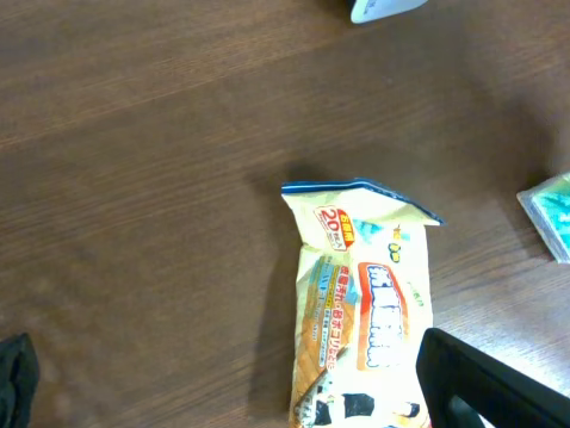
is the snack bag at 365,316 more right than the gripper fingers Yes
Quick check: fingertips to the snack bag at 365,316, along the approach axis, how far? Tell me briefly. The snack bag at 365,316: 159 millimetres.
